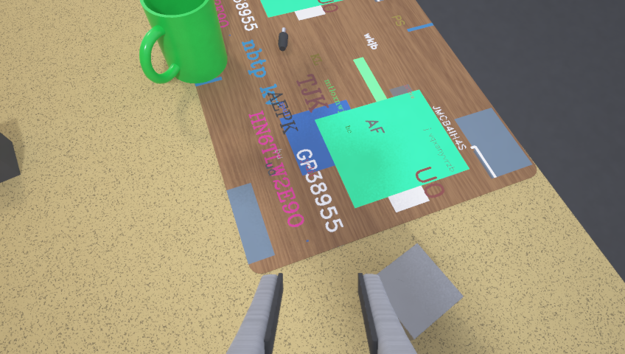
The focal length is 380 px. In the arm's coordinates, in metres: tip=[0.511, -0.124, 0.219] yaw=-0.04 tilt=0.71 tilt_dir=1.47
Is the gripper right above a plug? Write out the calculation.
Plug: at (283, 40)
Spot straight below the gripper: (309, 334)
Gap right in the image ≈ -0.030 m
Gap up in the image ≈ 0.310 m
Image right, in the arm's axes = (cos(yaw), sin(yaw)) = (cos(-0.04), sin(-0.04)) = (0.999, -0.040)
Image up, in the arm's axes = (-sin(yaw), cos(yaw)) = (0.040, 0.999)
Move = gap right · image right + gap up · image up = -0.030 · (0.999, -0.040) + 0.310 · (0.040, 0.999) = (-0.018, 0.311) m
New position = tip + move = (0.511, -0.124) + (-0.018, 0.311) = (0.493, 0.187) m
Length of the move = √((-0.018)² + 0.311²) = 0.312 m
Lined up (within 0.02 m)? 0.312 ≥ 0.02, so no
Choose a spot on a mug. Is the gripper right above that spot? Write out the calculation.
Mug: at (183, 40)
Spot straight below the gripper: (309, 334)
Gap right in the image ≈ -0.121 m
Gap up in the image ≈ 0.254 m
Image right, in the arm's axes = (cos(yaw), sin(yaw)) = (cos(-0.04), sin(-0.04)) = (0.999, -0.040)
Image up, in the arm's axes = (-sin(yaw), cos(yaw)) = (0.040, 0.999)
Move = gap right · image right + gap up · image up = -0.121 · (0.999, -0.040) + 0.254 · (0.040, 0.999) = (-0.111, 0.259) m
New position = tip + move = (0.511, -0.124) + (-0.111, 0.259) = (0.400, 0.135) m
Length of the move = √((-0.111)² + 0.259²) = 0.282 m
Lined up (within 0.02 m)? 0.282 ≥ 0.02, so no
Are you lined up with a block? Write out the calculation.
Block: at (418, 290)
Spot straight below the gripper: (309, 334)
Gap right in the image ≈ 0.076 m
Gap up in the image ≈ 0.024 m
Image right, in the arm's axes = (cos(yaw), sin(yaw)) = (cos(-0.04), sin(-0.04)) = (0.999, -0.040)
Image up, in the arm's axes = (-sin(yaw), cos(yaw)) = (0.040, 0.999)
Move = gap right · image right + gap up · image up = 0.076 · (0.999, -0.040) + 0.024 · (0.040, 0.999) = (0.077, 0.021) m
New position = tip + move = (0.511, -0.124) + (0.077, 0.021) = (0.588, -0.103) m
Length of the move = √(0.077² + 0.021²) = 0.080 m
Lined up (within 0.02 m)? 0.080 ≥ 0.02, so no
